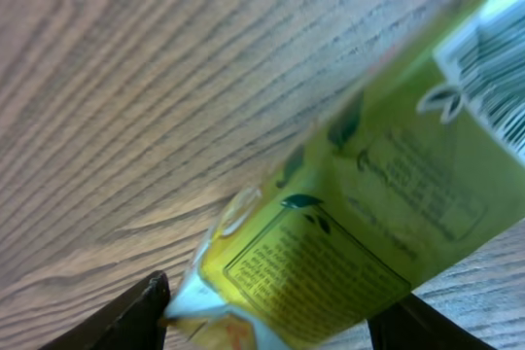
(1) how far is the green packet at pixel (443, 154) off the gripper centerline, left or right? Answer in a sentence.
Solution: In the left-right direction, the green packet at pixel (443, 154) is displaced from the claw by 0.033m right.
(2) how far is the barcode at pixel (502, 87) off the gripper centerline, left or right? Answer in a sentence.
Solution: In the left-right direction, the barcode at pixel (502, 87) is displaced from the claw by 0.043m right.
